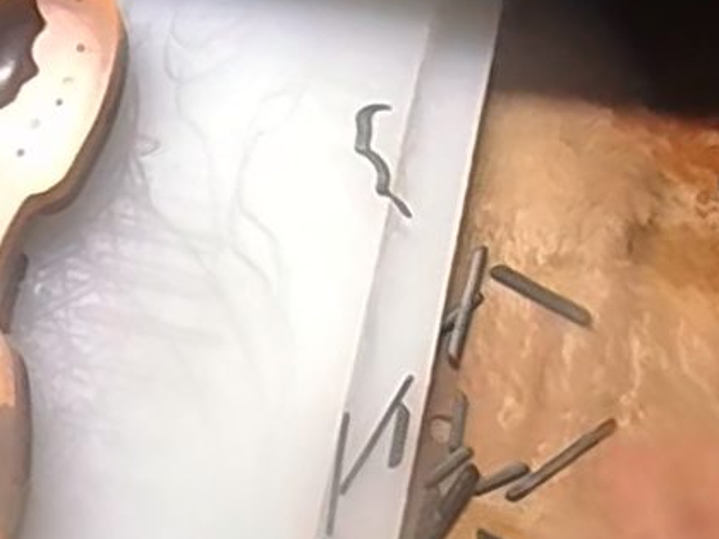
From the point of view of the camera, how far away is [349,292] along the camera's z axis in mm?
391

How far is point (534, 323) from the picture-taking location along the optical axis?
42.2 centimetres

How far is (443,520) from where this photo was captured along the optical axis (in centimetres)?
39.7

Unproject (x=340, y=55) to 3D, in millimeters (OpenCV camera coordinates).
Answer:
(-7, -83, 416)

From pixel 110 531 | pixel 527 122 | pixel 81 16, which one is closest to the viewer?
pixel 110 531

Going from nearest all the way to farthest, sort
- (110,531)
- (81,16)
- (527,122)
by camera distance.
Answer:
(110,531)
(81,16)
(527,122)

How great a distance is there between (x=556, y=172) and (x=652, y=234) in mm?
46

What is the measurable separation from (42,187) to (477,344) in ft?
0.568

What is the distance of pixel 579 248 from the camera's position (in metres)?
0.432

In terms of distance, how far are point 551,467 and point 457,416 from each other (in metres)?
0.040

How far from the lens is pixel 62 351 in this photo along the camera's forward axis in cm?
37.8

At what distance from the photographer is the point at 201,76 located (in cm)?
41.6

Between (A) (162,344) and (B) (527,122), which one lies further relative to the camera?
(B) (527,122)

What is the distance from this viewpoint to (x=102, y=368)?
0.375 metres

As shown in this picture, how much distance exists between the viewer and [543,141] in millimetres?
449

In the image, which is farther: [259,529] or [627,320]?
[627,320]

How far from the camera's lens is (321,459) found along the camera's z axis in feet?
1.215

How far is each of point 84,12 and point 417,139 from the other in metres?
0.134

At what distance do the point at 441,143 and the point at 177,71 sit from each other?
10.6 cm

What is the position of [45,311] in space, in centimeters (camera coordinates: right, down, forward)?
(-11.2, 1.5, 38.2)

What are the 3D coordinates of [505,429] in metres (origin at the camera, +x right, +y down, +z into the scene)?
(0.055, 0.061, 0.408)

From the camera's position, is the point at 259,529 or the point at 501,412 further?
the point at 501,412

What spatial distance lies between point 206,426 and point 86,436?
0.041m
